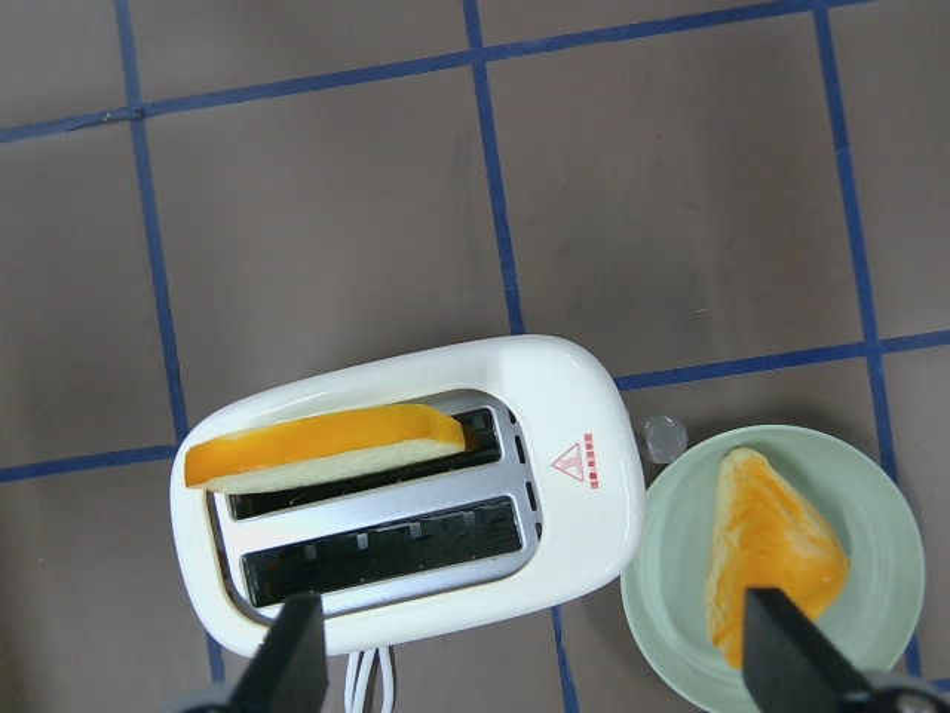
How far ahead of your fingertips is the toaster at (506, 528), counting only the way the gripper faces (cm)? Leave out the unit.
18.1

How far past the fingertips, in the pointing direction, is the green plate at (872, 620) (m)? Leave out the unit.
0.290

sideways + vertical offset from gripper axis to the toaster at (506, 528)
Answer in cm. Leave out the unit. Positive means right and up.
(0.2, -4.8)

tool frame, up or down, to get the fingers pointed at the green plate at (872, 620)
down

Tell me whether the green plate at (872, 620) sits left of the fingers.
No.

